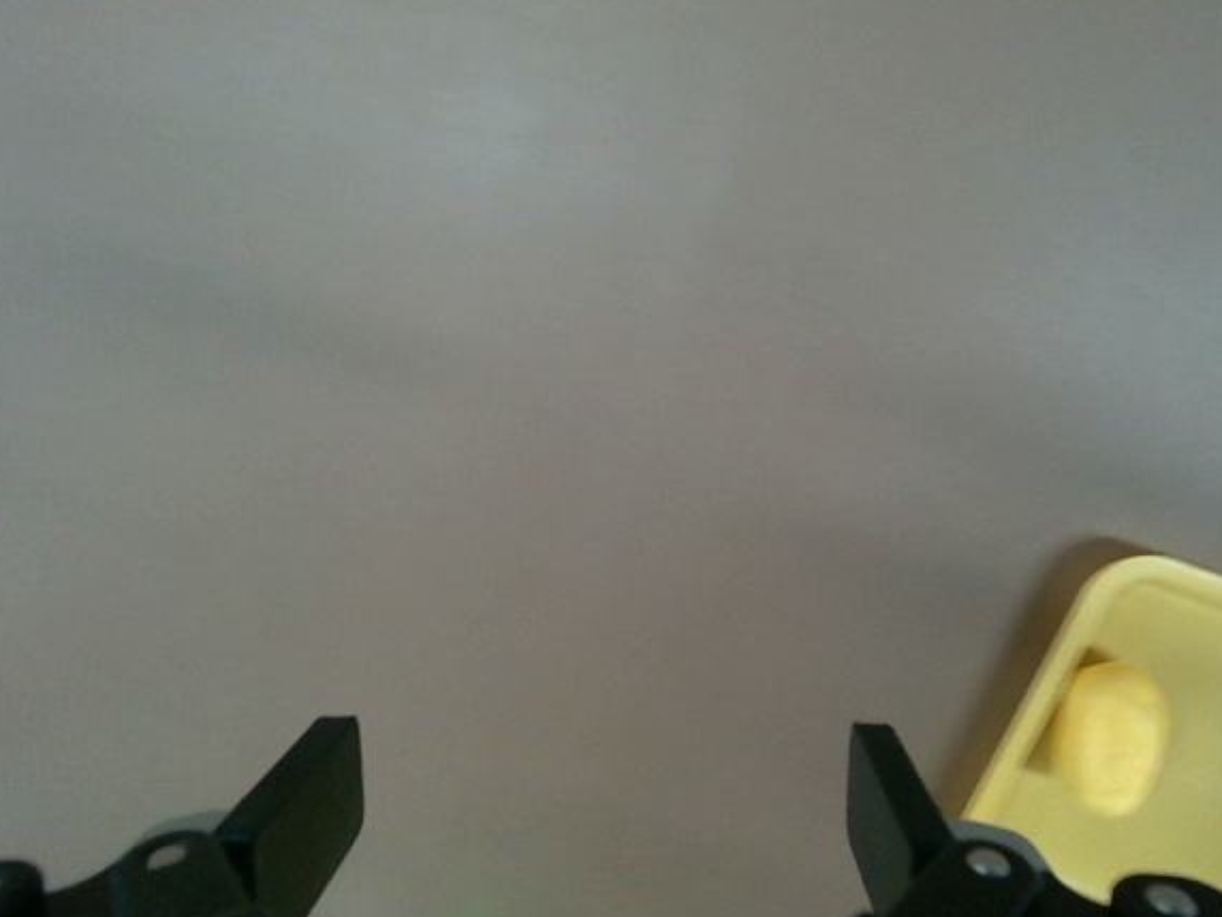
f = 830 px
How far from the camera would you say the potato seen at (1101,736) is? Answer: The depth of the potato seen at (1101,736) is 481 millimetres.
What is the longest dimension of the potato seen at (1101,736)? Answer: Judging from the image, the potato seen at (1101,736) is about 84 millimetres long.
